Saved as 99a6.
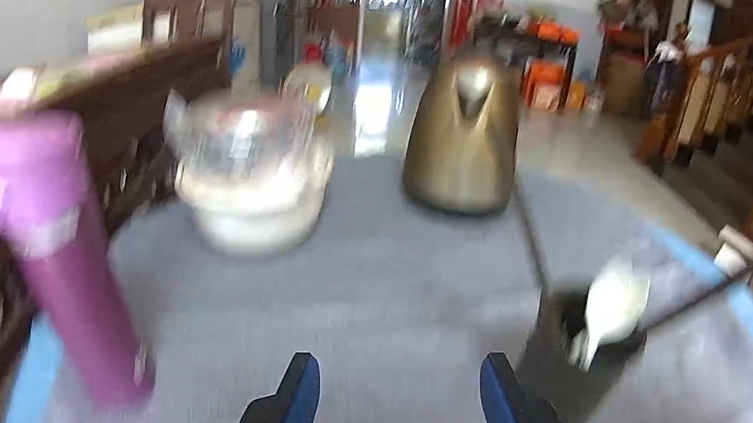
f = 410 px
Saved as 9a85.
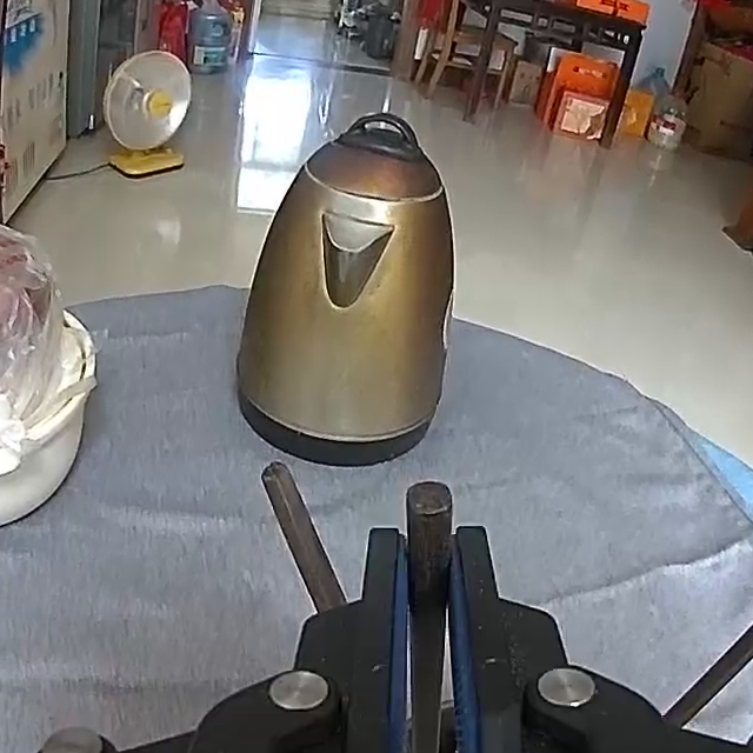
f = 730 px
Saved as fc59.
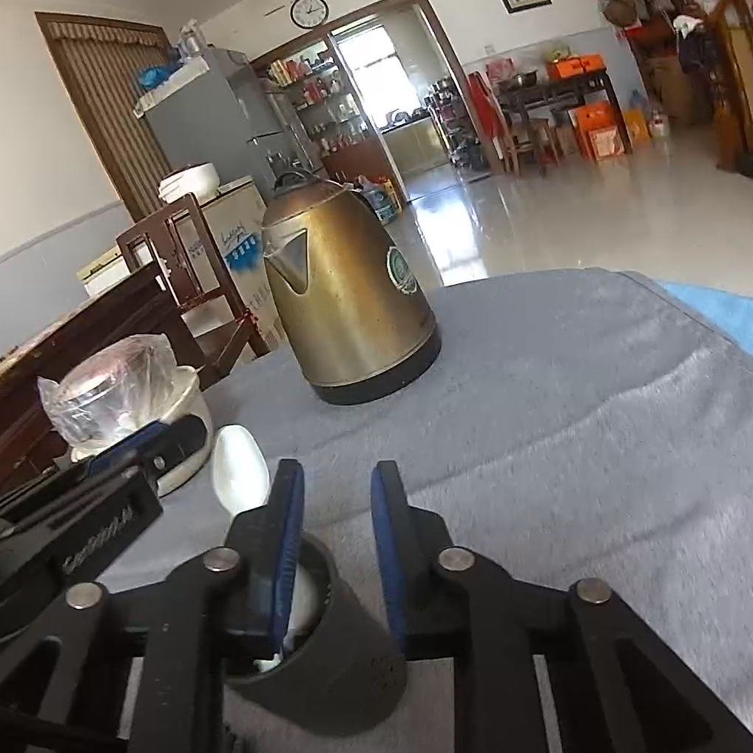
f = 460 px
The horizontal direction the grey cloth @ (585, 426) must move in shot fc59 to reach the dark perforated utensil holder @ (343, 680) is left.
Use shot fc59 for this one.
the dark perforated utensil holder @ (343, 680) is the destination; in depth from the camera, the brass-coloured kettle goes closer
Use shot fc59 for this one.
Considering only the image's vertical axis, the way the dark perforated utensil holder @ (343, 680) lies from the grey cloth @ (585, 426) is down.
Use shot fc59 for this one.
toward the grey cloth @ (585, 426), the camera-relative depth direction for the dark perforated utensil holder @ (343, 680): farther
